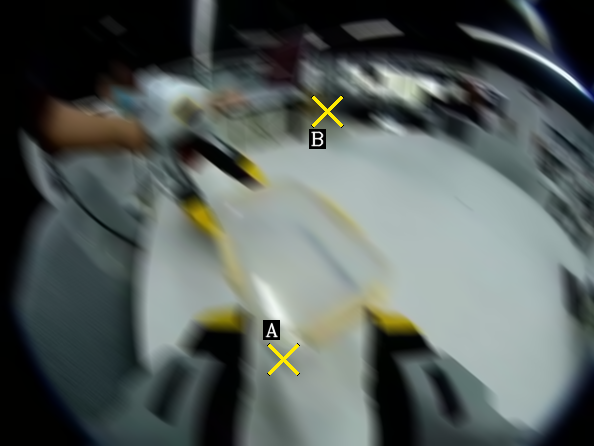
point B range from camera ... 446 cm.
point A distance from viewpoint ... 14 cm.
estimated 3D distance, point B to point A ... 532 cm.
